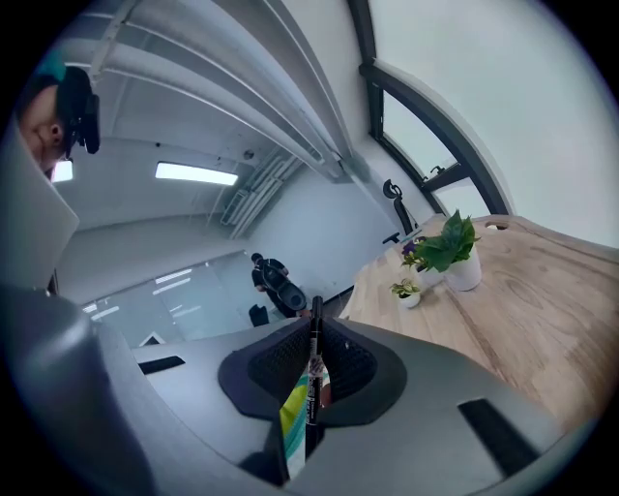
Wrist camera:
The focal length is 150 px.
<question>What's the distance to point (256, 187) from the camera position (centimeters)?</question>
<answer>282</answer>
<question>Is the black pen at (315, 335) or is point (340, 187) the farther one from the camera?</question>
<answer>point (340, 187)</answer>
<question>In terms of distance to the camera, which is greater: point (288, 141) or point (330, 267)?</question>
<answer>point (330, 267)</answer>
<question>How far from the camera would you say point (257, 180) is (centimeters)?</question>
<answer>273</answer>
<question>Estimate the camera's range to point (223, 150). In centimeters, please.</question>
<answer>194</answer>
